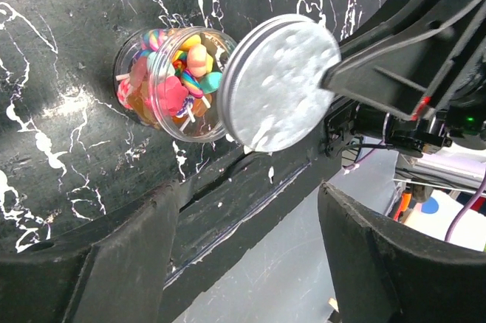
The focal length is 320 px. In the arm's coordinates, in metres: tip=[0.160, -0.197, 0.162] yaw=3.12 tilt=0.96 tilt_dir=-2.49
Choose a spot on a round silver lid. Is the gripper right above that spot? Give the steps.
Round silver lid: at (274, 102)
Going straight down, the gripper lands at: (103, 129)
Gap right in the picture ≈ 0.047 m
Gap up in the picture ≈ 0.030 m
Picture right, in the arm's axes = (cos(yaw), sin(yaw)) = (cos(3.12), sin(3.12)) = (-1.000, 0.022)
Picture up, in the arm's axes = (-sin(yaw), cos(yaw)) = (-0.022, -1.000)
Move = gap right × picture right + gap up × picture up = 0.047 × (-1.000, 0.022) + 0.030 × (-0.022, -1.000) = (-0.048, -0.029) m
Goal = tip + move = (0.160, -0.197) + (-0.048, -0.029) = (0.112, -0.226) m
Length of the move = √((-0.048)² + (-0.029)²) = 0.056 m
Lined up (within 0.02 m)? 0.056 ≥ 0.02, so no
